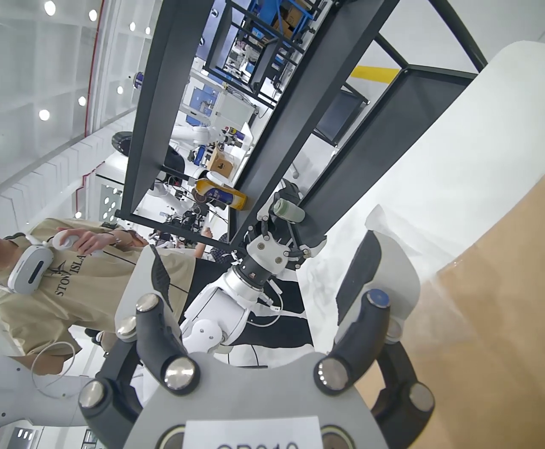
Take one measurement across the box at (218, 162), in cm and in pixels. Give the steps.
Actual span ≈ 20.3 cm
Opposite edges: (210, 158), (232, 169)
Span in the image = √((232 − 210)² + (169 − 158)²) = 25 px
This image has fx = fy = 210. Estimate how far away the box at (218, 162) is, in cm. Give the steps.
Distance = focal length × actual span / span in the image = 210 × 20.3 / 25 = 170.5 cm
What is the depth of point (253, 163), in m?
0.818
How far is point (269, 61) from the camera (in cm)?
115.2
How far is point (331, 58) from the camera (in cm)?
47.7
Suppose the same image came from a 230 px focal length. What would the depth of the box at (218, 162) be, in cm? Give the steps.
Distance = focal length × actual span / span in the image = 230 × 20.3 / 25 = 186.8 cm
